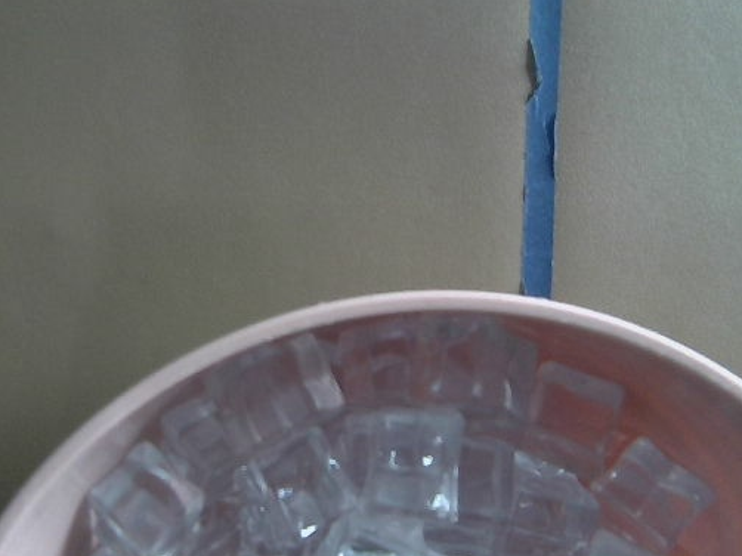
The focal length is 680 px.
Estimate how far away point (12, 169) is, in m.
0.218
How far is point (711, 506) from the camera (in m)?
0.177
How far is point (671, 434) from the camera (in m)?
0.173
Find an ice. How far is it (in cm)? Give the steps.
Pixel: (652, 499)
Edges: (613, 465), (685, 527)
Apparent span = sqrt((685 - 613)^2 + (527 - 465)^2) = 95 px
Physical span ≈ 2.4 cm
Distance from the camera = focal length * physical span / apparent span = 680 * 2.4 / 95 = 17.2 cm
